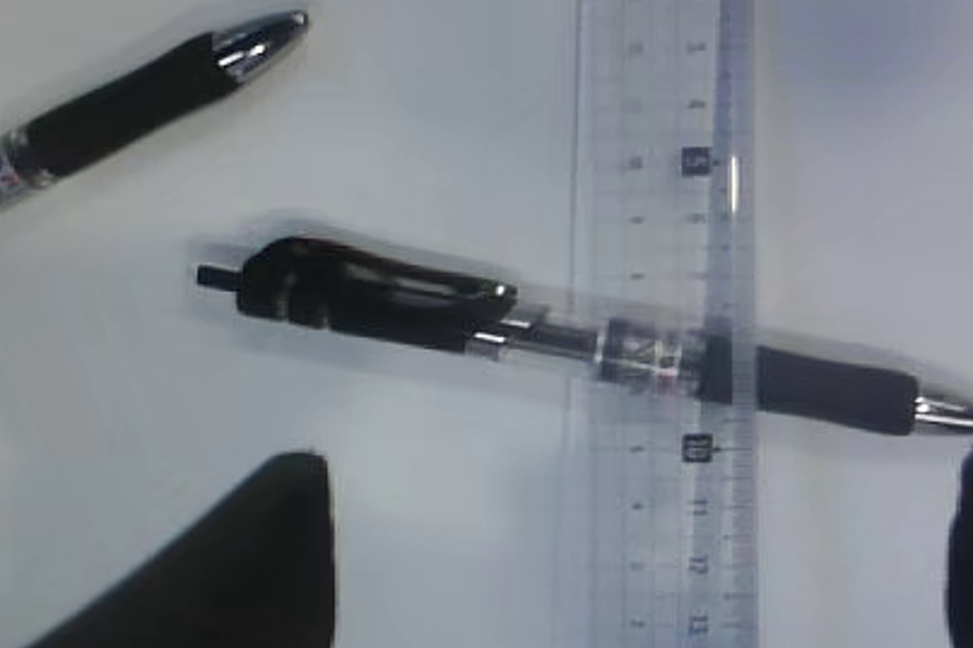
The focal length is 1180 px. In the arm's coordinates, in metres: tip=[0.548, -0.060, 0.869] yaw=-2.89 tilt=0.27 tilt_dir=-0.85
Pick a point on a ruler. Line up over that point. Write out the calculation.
Ruler: at (661, 184)
Going straight down, the gripper lands at: (697, 330)
Error right in the picture ≈ -0.007 m
Error up in the picture ≈ 0.026 m
Picture right, in the arm's axes = (cos(yaw), sin(yaw)) = (cos(-2.89), sin(-2.89)) = (-0.969, -0.249)
Picture up, in the arm's axes = (-sin(yaw), cos(yaw)) = (0.249, -0.969)
Move = error right · picture right + error up · picture up = -0.007 · (-0.969, -0.249) + 0.026 · (0.249, -0.969) = (0.013, -0.023) m
Goal = tip + move = (0.548, -0.060) + (0.013, -0.023) = (0.561, -0.083) m
Distance to move = √(0.013² + (-0.023)²) = 0.026 m
Already lined up (within 0.02 m)? 0.026 ≥ 0.02, so no
